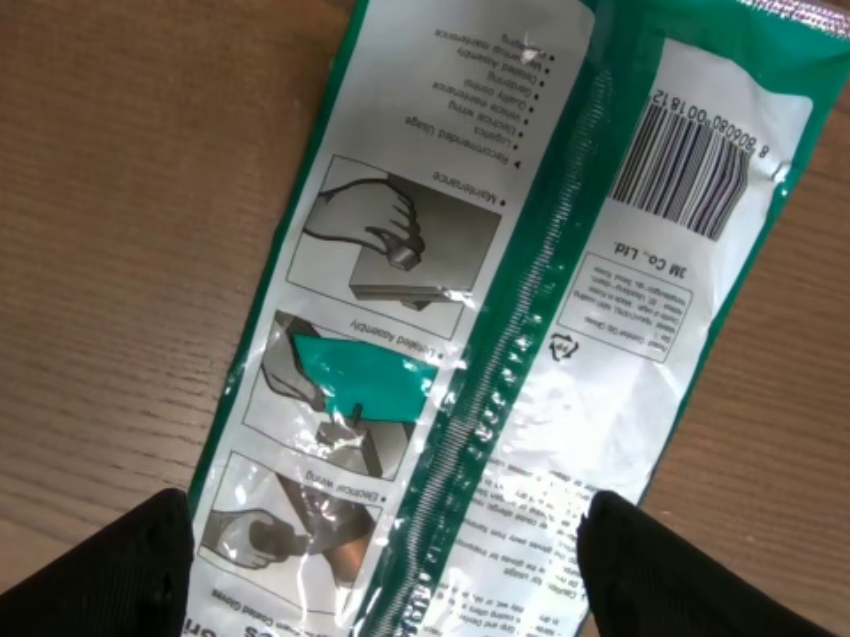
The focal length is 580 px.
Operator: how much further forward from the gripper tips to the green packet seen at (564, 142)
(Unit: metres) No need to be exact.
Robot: The green packet seen at (564, 142) is 0.09 metres ahead.
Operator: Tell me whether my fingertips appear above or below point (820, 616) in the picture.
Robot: The fingertips appear above point (820, 616) in the picture.
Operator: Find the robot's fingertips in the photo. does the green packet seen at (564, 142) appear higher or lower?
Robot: In the photo, the green packet seen at (564, 142) appears higher than the robot's fingertips.
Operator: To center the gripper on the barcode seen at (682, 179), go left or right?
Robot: I'm going with right.
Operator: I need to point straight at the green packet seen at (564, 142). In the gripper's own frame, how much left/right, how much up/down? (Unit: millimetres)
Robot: The alignment correction needed for the green packet seen at (564, 142) in the end effector's frame is 50 millimetres to the right and 47 millimetres up.
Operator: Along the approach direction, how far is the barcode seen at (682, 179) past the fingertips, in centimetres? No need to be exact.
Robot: 9 centimetres or so.
